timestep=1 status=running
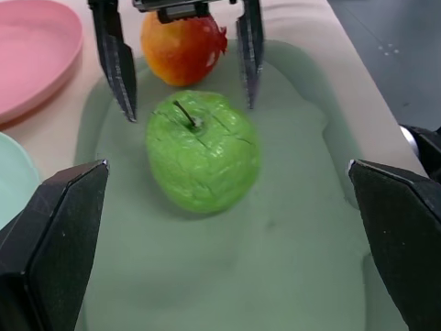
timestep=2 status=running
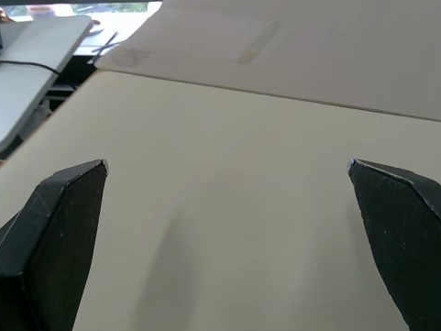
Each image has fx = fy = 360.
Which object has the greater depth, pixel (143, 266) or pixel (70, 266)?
pixel (143, 266)

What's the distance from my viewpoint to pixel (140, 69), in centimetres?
24.9 centimeters

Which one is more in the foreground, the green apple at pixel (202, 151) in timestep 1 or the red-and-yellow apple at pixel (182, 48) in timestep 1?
the green apple

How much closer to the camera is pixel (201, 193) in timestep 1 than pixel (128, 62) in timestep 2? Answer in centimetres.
5.1 centimeters

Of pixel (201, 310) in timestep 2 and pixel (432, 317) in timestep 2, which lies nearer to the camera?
pixel (432, 317) in timestep 2

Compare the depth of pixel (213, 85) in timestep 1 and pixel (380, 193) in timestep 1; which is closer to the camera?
pixel (380, 193) in timestep 1

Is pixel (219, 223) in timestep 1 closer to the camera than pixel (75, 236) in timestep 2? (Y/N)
N

